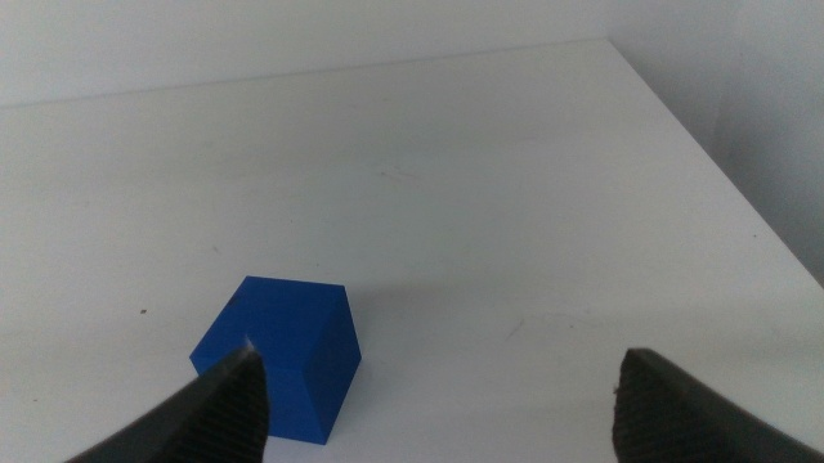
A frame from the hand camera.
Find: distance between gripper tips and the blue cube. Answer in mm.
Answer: The blue cube is 138 mm away.
